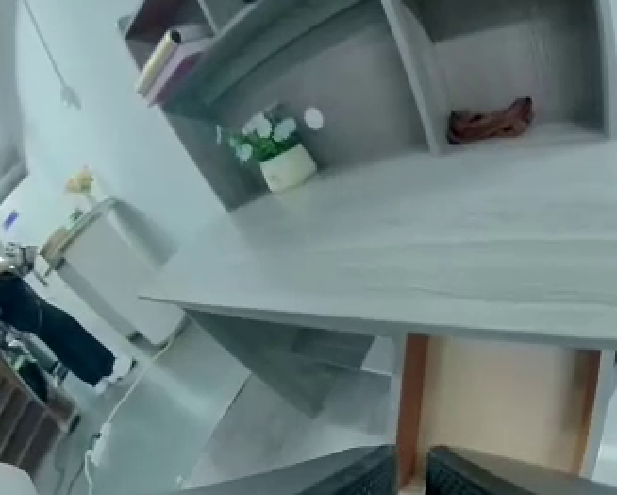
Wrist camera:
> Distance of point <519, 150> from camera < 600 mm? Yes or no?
Yes
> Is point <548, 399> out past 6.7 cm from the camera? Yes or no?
Yes
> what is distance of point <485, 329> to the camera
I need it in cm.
Close to 12.1 cm.
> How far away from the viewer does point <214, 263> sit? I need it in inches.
Around 19.7 in.
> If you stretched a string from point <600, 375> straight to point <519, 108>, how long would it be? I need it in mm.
About 379 mm, straight-line.
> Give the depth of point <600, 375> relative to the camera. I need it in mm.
Maybe 108 mm.
